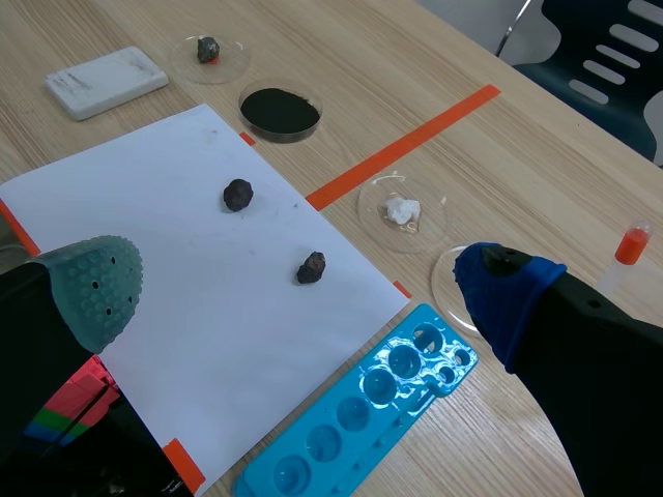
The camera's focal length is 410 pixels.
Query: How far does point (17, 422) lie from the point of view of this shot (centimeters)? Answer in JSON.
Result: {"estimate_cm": 7.9}
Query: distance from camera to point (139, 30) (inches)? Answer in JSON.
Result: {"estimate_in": 18.7}
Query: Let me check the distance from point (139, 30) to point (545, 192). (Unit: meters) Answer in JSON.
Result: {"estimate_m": 0.506}
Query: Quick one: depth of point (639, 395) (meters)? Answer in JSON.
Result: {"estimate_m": 0.065}
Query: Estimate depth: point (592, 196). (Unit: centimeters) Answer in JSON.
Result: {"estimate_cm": 45.4}
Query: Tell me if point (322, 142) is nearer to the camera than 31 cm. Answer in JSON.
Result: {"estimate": false}
